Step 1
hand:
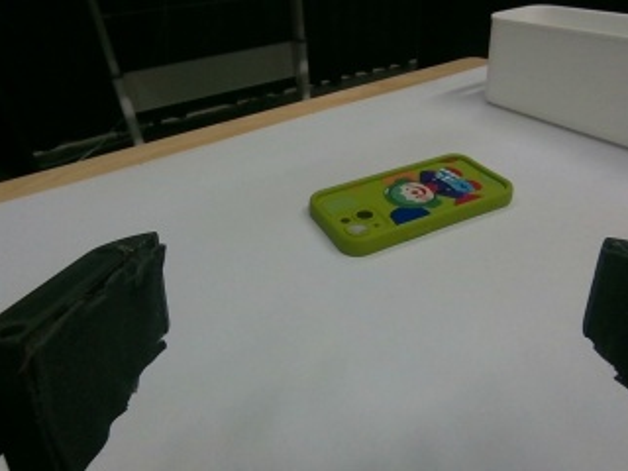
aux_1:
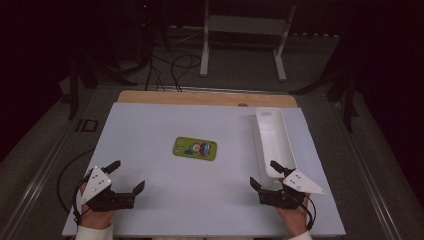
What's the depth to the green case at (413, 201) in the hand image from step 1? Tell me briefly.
It's 31.8 centimetres away.
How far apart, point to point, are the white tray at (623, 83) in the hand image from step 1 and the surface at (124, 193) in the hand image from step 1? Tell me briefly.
Just about 44.9 centimetres.
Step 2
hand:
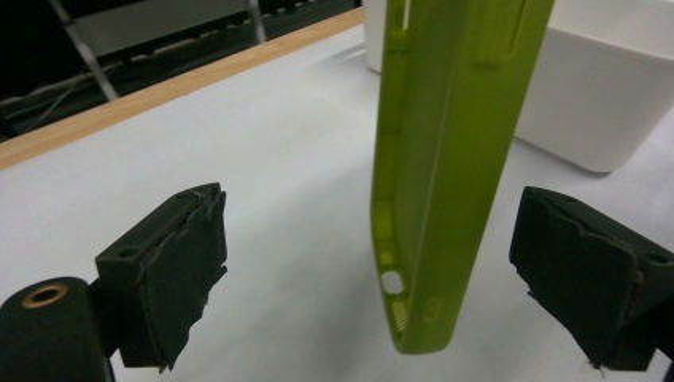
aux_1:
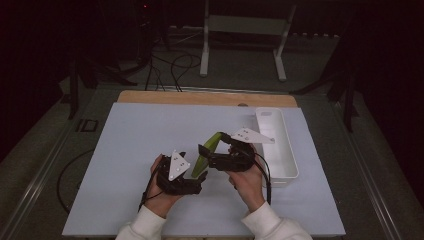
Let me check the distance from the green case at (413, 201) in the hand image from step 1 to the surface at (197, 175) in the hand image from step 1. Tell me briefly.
roughly 19.8 centimetres
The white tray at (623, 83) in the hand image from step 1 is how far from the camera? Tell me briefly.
Close to 36.1 centimetres.
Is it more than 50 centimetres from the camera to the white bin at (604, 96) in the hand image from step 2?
Nope.
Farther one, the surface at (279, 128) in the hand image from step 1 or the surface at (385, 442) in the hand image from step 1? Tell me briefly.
I'd go with the surface at (279, 128) in the hand image from step 1.
